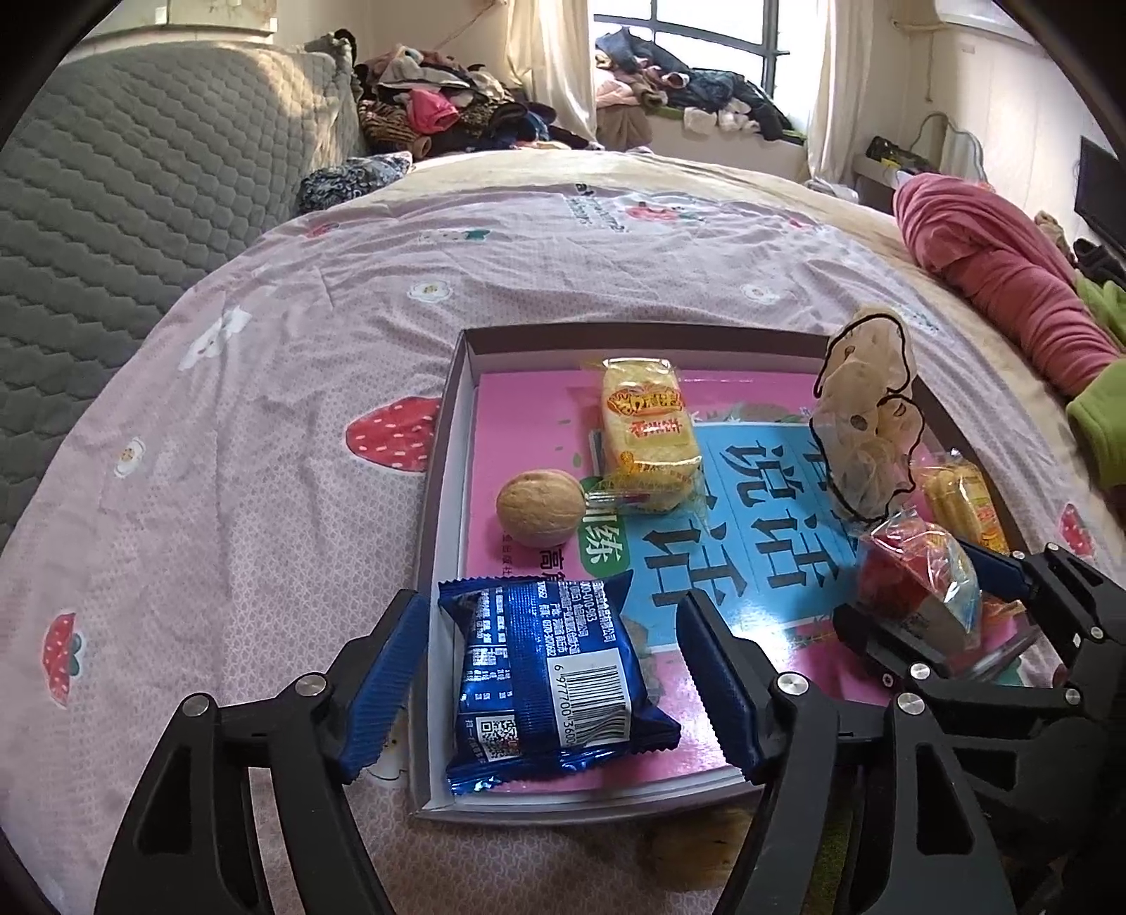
- Given the shiny blue packet and the tan walnut, return the one farther from the camera. Tell me briefly.
- The tan walnut, I'd say.
- How wide is the tan walnut from the gripper's point of view? Tell me briefly.
- Roughly 0.03 m.
- the depth at the pink sheet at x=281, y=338? Tell me briefly.
- It's roughly 0.28 m from the lens.
- Need depth of the pink-and-blue tray from the camera. Tell me briefly.
- I'd estimate 0.19 m.
